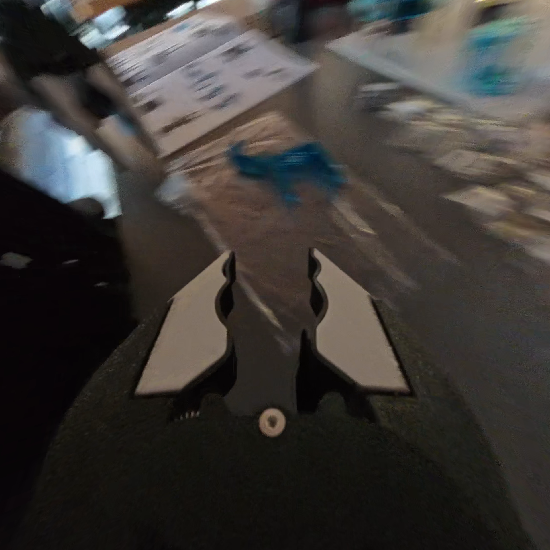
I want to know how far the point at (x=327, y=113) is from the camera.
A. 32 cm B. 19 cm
A
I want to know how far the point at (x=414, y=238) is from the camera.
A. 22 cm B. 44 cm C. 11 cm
A
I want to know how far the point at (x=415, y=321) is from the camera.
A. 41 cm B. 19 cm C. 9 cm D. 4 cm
B
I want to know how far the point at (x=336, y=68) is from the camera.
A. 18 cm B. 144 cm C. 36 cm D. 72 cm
C
